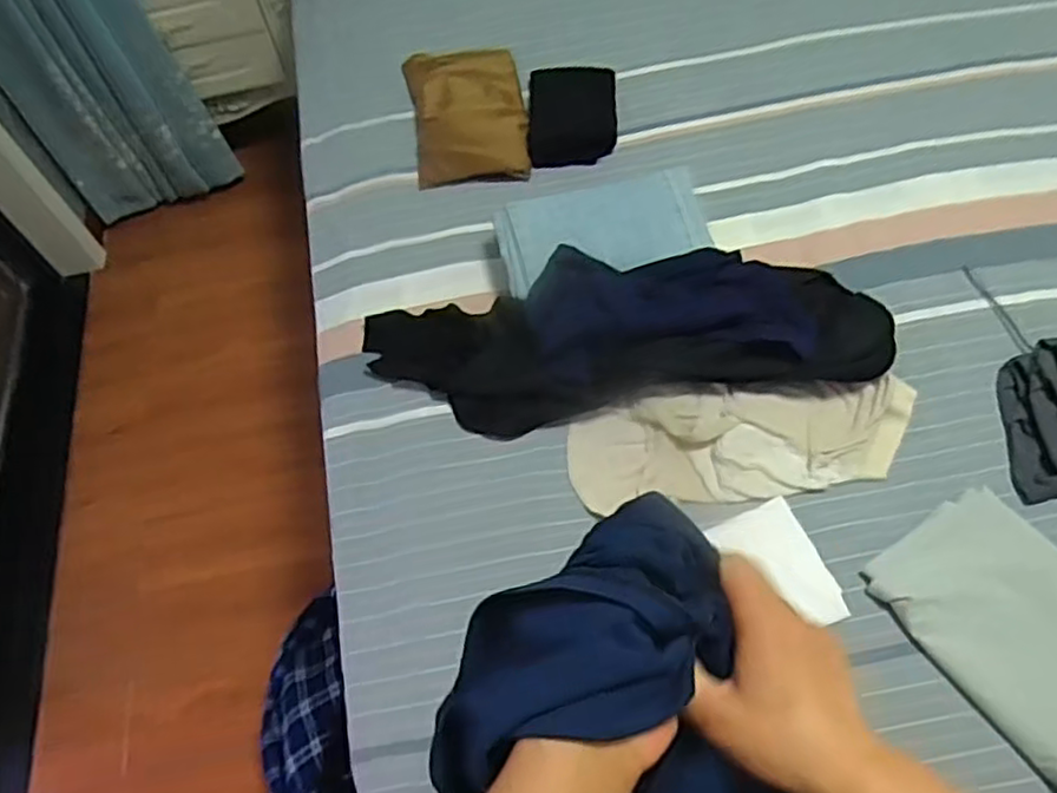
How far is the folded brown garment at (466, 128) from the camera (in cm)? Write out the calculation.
Edge pixels: (465, 50), (465, 183)
True size ≈ 20.8 cm
Size in pixels = 183 - 50 = 133 px
Focal length ≈ 760 px
Depth = focal length × true size / size in pixels = 760 × 20.8 / 133 = 118.9 cm
